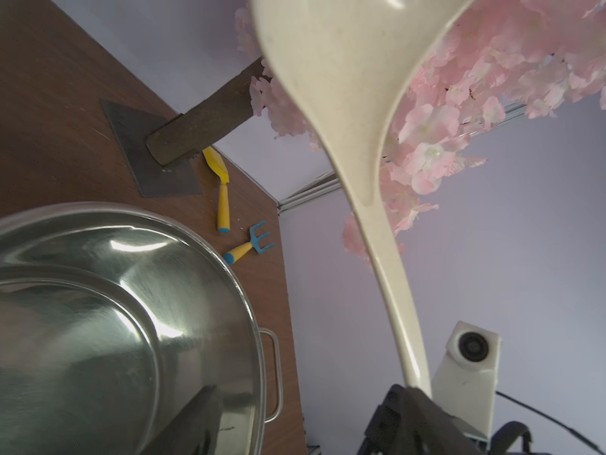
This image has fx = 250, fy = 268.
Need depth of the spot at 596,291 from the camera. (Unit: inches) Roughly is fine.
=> About 20 in.
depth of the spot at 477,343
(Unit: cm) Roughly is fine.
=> About 21 cm.
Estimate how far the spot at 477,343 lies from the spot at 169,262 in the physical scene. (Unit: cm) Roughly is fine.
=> About 31 cm.
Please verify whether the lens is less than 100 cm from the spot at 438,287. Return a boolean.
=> True
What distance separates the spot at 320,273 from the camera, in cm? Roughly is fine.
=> About 82 cm.
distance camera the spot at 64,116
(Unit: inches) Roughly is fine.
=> About 14 in.
